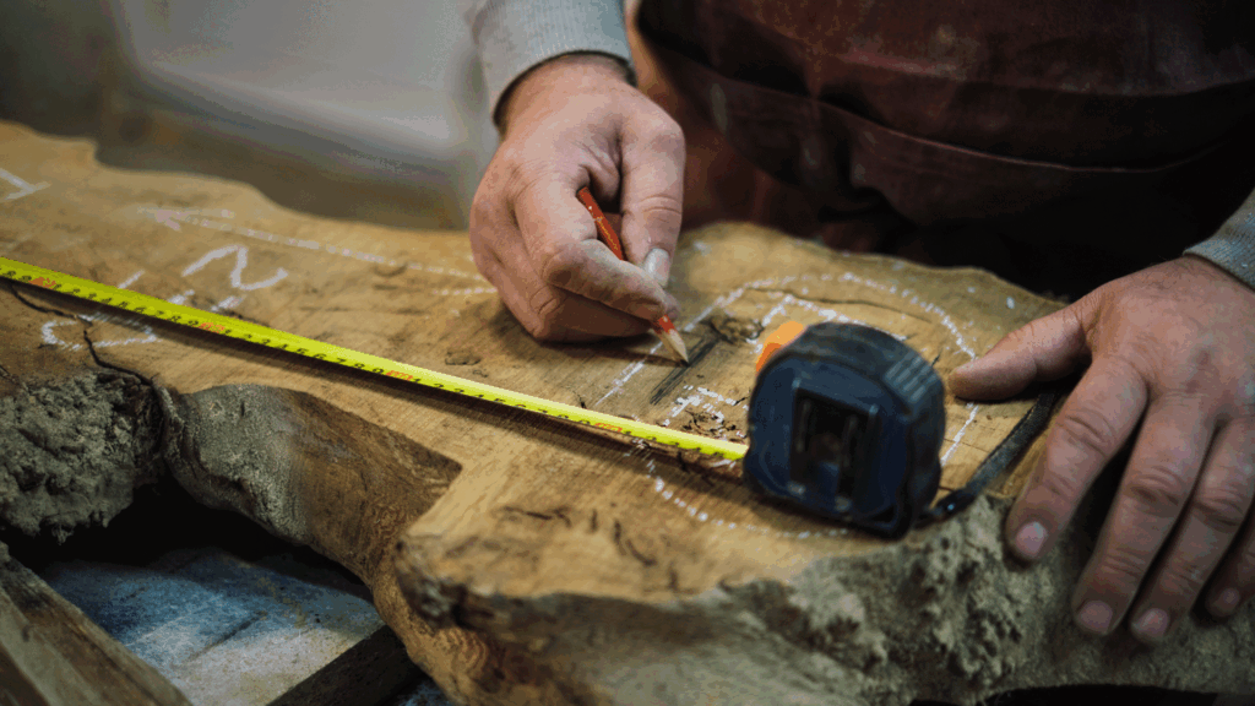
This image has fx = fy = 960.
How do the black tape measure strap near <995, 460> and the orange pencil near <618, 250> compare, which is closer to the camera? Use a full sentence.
For the black tape measure strap near <995, 460> versus the orange pencil near <618, 250>, closer to the camera is the black tape measure strap.
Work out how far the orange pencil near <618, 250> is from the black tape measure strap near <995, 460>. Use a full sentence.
A straight line from the orange pencil near <618, 250> to the black tape measure strap near <995, 460> would be 15.6 centimeters long.
